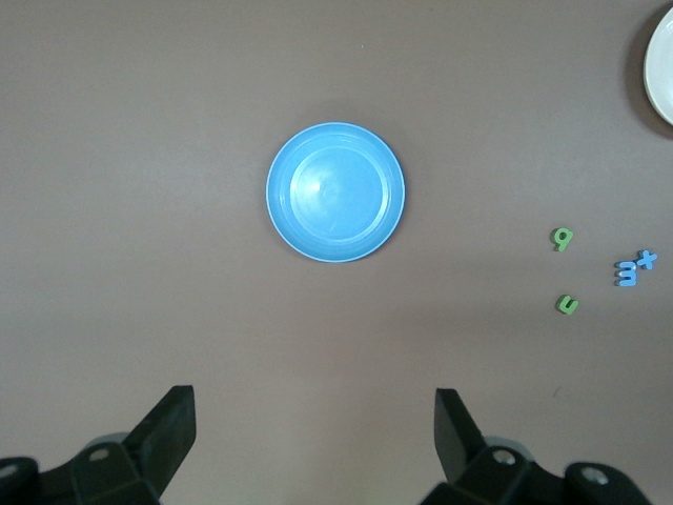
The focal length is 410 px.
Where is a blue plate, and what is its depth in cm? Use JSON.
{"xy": [334, 184], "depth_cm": 60.1}
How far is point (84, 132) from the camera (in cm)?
61.2
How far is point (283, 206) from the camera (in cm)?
60.1
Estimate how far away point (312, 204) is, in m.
0.606
